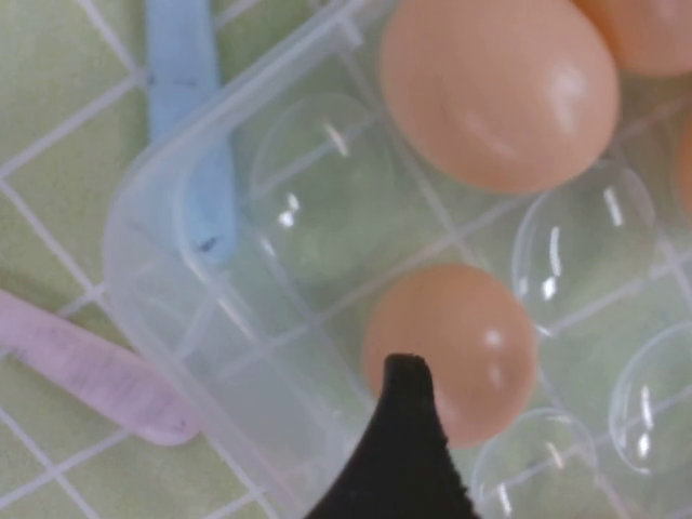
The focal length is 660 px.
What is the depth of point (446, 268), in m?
0.160
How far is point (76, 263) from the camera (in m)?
0.193
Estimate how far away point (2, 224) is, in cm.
19.0
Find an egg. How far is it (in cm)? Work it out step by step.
Location: (501, 91)
Endpoints: (385, 96), (619, 96)
Apparent span = 619 - 385 = 234 px
Real span ≈ 5.0 cm
Distance = focal length * real span / apparent span = 660 * 5.0 / 234 = 14.1 cm
